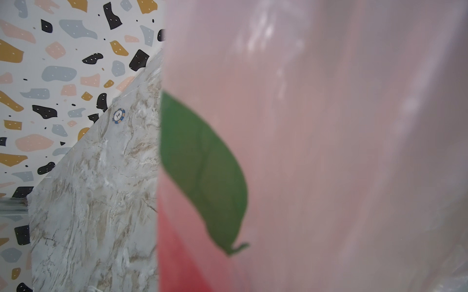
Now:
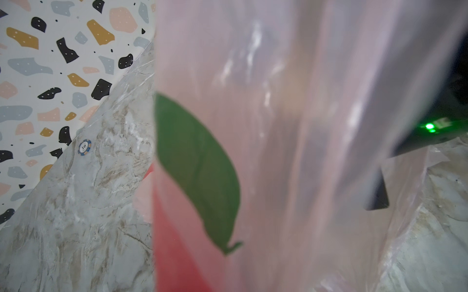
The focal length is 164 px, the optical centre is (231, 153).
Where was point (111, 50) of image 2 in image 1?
[152, 20]
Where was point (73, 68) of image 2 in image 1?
[116, 35]
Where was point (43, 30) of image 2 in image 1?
out of view
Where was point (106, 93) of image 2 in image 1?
[143, 64]
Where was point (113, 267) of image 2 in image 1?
[135, 235]
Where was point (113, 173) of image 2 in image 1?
[142, 145]
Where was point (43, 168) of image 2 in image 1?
[81, 130]
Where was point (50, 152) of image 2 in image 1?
[88, 116]
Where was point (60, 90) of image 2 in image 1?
[102, 57]
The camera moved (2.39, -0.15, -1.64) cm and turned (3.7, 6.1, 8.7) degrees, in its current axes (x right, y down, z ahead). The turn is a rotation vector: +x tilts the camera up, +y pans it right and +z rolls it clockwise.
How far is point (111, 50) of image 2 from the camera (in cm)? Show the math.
Same point in image 1: (152, 20)
Lens distortion: small, but non-square pixels can throw off triangulation
Depth ≈ 42.7 cm
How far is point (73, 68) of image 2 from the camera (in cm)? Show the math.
Same point in image 1: (116, 35)
Lens distortion: small, but non-square pixels can throw off triangulation
Depth ≈ 39.0 cm
